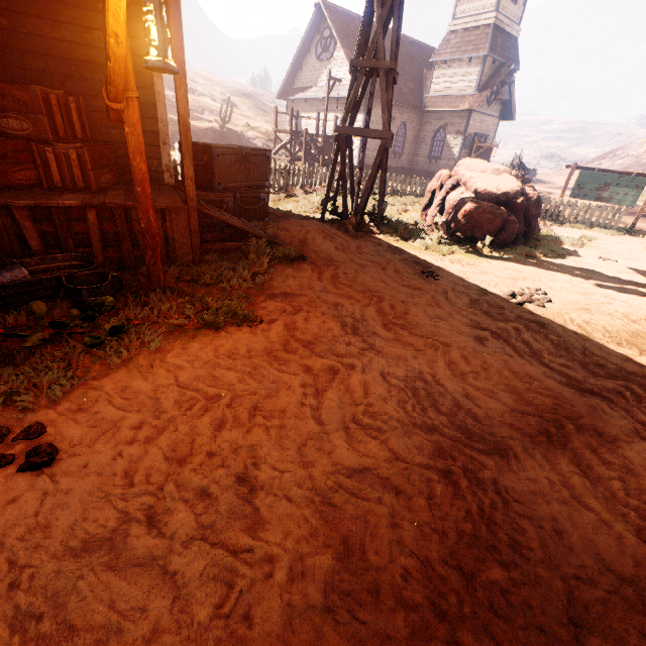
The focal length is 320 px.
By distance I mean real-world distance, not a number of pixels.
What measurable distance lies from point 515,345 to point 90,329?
5028 millimetres

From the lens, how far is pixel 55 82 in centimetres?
496

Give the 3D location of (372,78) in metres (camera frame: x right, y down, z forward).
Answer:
(1.26, -6.15, 8.12)

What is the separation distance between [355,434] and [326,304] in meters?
2.41

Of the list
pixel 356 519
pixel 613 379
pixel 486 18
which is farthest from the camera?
pixel 486 18

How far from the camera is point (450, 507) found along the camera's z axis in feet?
7.12

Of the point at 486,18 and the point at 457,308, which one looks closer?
the point at 457,308

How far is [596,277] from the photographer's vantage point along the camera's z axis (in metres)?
7.40

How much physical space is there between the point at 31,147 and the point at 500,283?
801 cm

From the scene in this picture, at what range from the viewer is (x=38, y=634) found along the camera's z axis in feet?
4.74

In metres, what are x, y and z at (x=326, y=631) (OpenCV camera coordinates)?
(0.02, 1.48, 1.55)

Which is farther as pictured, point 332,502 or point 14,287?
point 14,287

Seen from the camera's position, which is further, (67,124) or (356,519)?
(67,124)

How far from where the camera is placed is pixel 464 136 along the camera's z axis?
22688mm

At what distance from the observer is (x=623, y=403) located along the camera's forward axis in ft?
11.0

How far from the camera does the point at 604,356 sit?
4.19 meters

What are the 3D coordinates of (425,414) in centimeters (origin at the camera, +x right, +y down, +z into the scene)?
(92, 82, 291)

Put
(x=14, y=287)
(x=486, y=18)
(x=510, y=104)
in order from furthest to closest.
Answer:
(x=510, y=104), (x=486, y=18), (x=14, y=287)

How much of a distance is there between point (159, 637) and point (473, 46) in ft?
96.2

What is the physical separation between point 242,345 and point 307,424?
1.30 meters

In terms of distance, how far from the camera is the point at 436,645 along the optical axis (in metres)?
1.54

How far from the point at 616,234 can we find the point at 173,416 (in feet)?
55.9

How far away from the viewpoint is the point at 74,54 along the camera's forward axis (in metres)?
4.91
